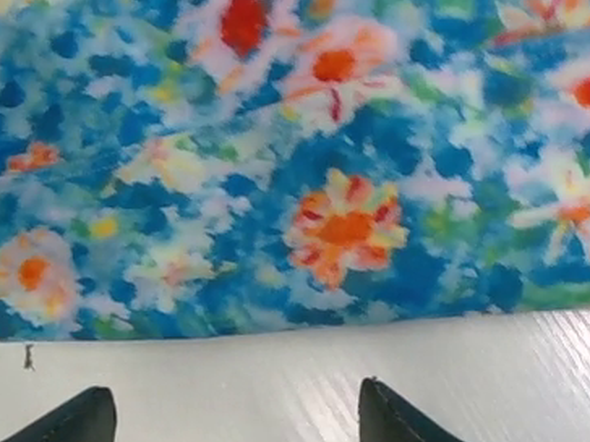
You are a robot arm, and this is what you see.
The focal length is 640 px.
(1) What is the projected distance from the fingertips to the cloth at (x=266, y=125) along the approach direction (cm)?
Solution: 11.5
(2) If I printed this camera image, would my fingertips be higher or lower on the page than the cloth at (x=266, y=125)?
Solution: lower
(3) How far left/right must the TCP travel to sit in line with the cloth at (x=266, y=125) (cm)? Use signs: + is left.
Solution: -0.9
